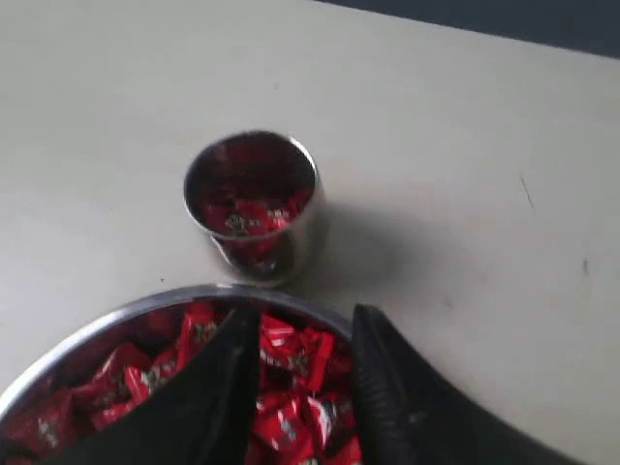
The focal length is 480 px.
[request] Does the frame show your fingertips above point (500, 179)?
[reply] No
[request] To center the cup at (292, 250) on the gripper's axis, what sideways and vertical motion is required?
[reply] 6 millimetres to the left, then 30 millimetres down
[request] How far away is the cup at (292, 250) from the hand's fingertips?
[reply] Roughly 121 millimetres
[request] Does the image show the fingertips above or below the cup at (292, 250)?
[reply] Below
